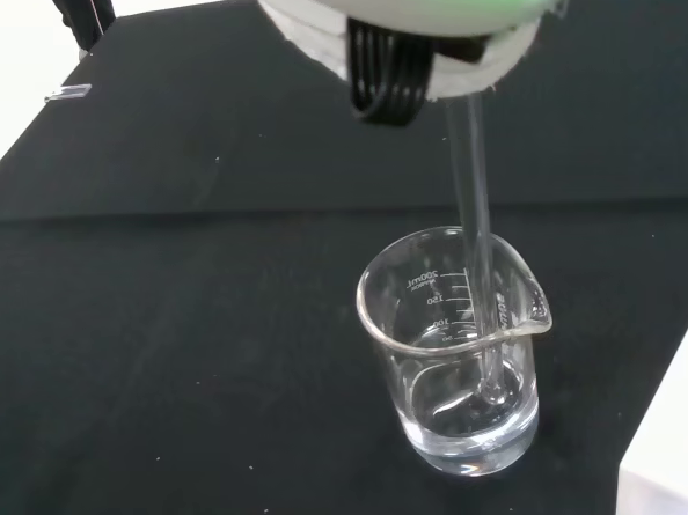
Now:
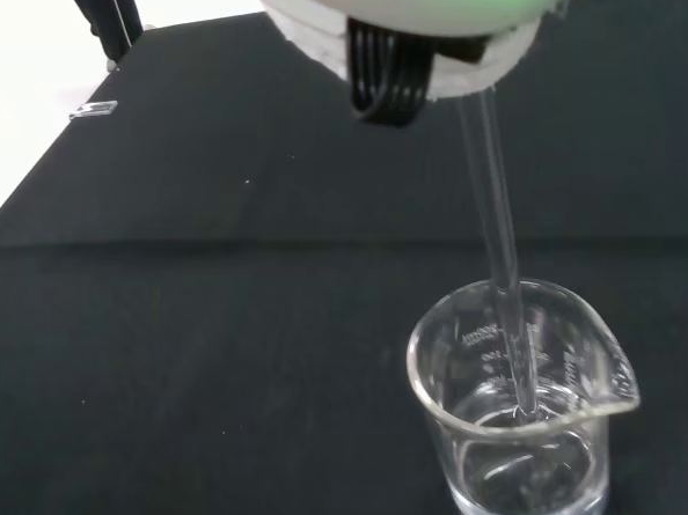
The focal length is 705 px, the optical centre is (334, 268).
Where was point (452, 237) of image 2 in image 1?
[408, 205]
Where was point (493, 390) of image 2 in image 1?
[439, 333]
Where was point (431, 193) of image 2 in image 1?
[390, 166]
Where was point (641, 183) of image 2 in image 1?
[579, 152]
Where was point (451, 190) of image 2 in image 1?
[408, 162]
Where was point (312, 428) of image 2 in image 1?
[279, 377]
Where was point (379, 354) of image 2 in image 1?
[340, 310]
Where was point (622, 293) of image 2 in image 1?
[559, 250]
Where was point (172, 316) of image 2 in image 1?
[148, 282]
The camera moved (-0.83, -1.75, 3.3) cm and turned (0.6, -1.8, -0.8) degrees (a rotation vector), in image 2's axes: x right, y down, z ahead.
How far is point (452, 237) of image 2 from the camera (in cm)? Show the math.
Match in image 1: (408, 205)
Lens distortion: small
Corrected for the turn = (408, 205) rotated by (-0.6, 1.8, 0.8) degrees = (431, 213)
Disparity in y = 213 - 237 = -24 px
Pixels from centre = 213 - 268 = -55 px
Depth = (focal length * move down - pixels from centre * move ahead) / disparity = (705 * (-1.75) - (-55) * 3.3) / (-24) = (-1233.75 - (-181.5)) / (-24) = -1052.25 / (-24) = 43.8 cm
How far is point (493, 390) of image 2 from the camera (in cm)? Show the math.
Match in image 1: (439, 333)
Lens distortion: small
Corrected for the turn = (439, 333) rotated by (-0.6, 1.8, 0.8) degrees = (461, 342)
Disparity in y = 342 - 390 = -48 px
Pixels from centre = 342 - 268 = 74 px
Depth = (focal length * move down - pixels from centre * move ahead) / disparity = (705 * (-1.75) - 74 * 3.3) / (-48) = (-1233.75 - 244.2) / (-48) = -1477.95 / (-48) = 30.8 cm
